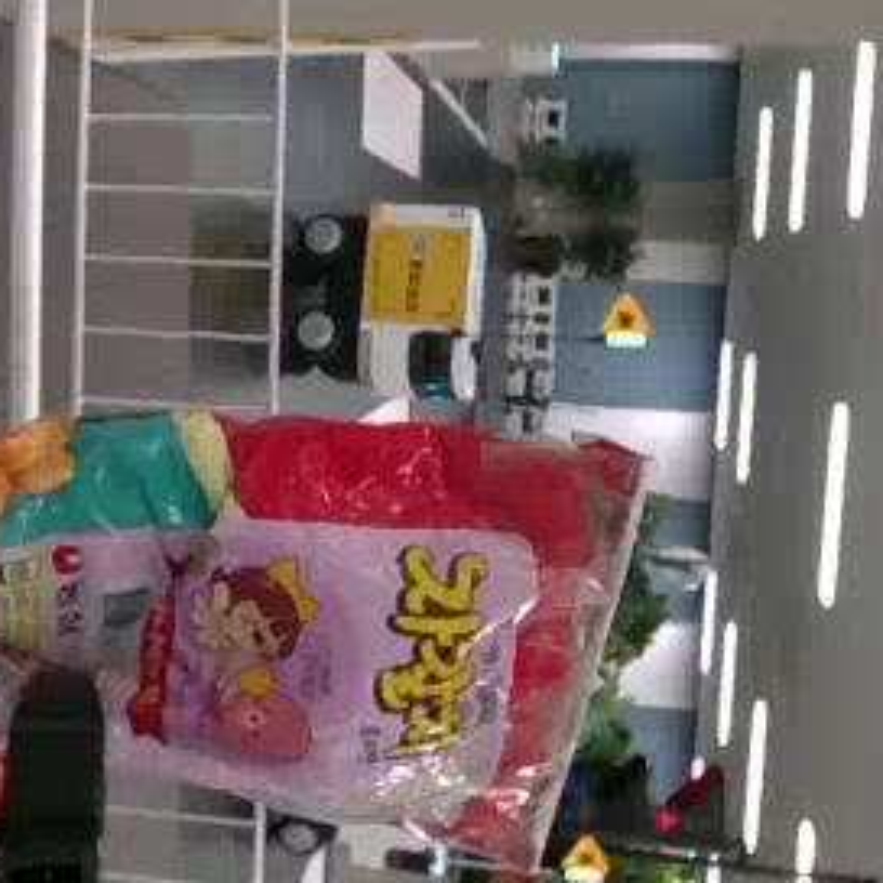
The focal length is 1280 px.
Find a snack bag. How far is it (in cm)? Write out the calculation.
Location: (316, 621)
Endpoints: (252, 798), (287, 417)
Apparent size = √((287 - 252)² + (798 - 417)²) = 383 px
Real size ≈ 11.3 cm
Distance = focal length · real size / apparent size = 1280 · 11.3 / 383 = 37.8 cm
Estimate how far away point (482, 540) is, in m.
0.37
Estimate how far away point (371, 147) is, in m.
6.31
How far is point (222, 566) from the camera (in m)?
0.37
